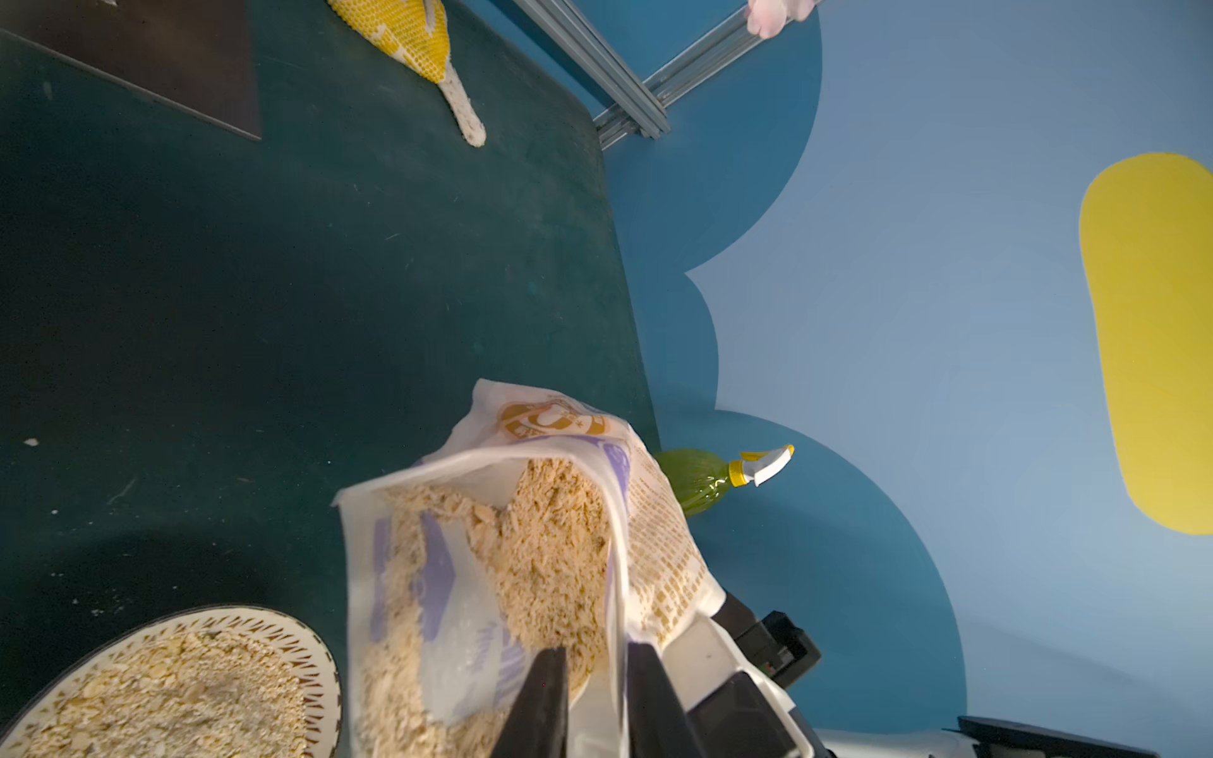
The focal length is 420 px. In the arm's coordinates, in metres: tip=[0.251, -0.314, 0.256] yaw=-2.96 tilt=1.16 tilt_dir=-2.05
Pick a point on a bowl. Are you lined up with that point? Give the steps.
Bowl: at (263, 619)
Spot straight below the gripper: (273, 612)
Offset right in the image ≈ -0.003 m
Offset up in the image ≈ -0.004 m
Image right, in the arm's axes = (cos(yaw), sin(yaw)) = (cos(-2.96), sin(-2.96)) = (-0.984, -0.181)
Image up, in the arm's axes = (-sin(yaw), cos(yaw)) = (0.181, -0.984)
Move = offset right × image right + offset up × image up = -0.003 × (-0.984, -0.181) + (-0.004) × (0.181, -0.984) = (0.002, 0.004) m
Goal = tip + move = (0.251, -0.314) + (0.002, 0.004) = (0.253, -0.310) m
Distance to move = √(0.002² + 0.004²) = 0.004 m
Lined up (within 0.02 m)? 0.004 < 0.02, so yes
